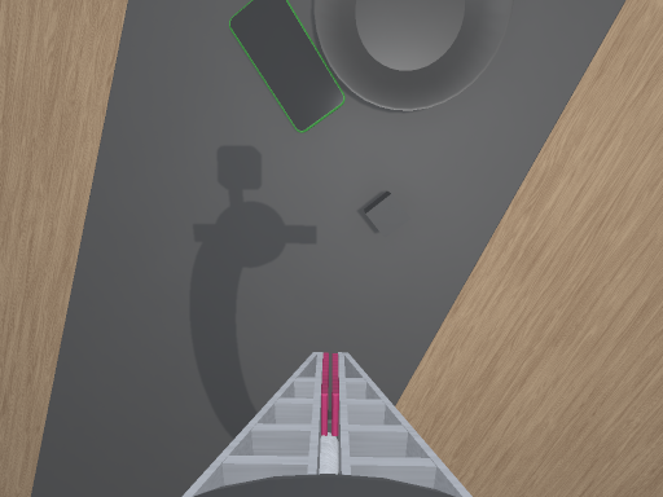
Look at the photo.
Input: How far does the camera sit from the plate at x=411, y=47? Tell me briefly.
Output: The distance between the lens and the plate at x=411, y=47 is 36.2 cm.
Input: How far off is the point at x=163, y=465 from whoever took this picture? Tell me briefly.
Output: Looking through the camera, the point at x=163, y=465 is about 54.7 cm away.
Input: The phone at x=288, y=61 nearer to the lens than the point at x=641, y=324?
Output: Yep.
